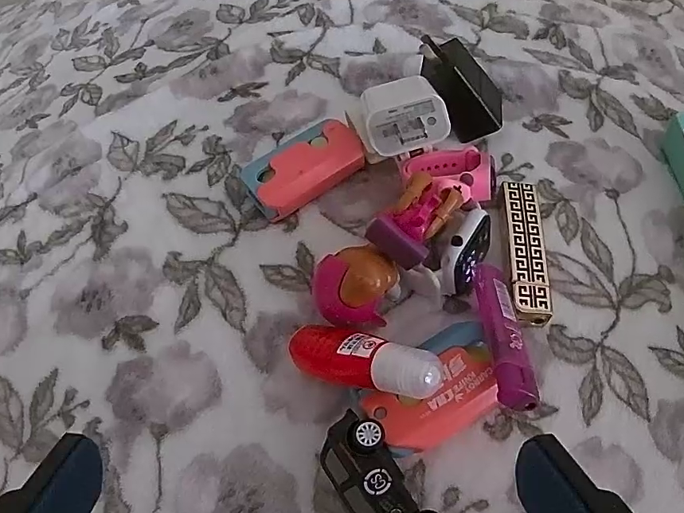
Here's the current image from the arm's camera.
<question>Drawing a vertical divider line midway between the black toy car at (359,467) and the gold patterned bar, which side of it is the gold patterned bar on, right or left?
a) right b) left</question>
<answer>a</answer>
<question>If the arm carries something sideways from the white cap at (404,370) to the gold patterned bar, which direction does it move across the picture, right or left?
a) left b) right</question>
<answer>b</answer>
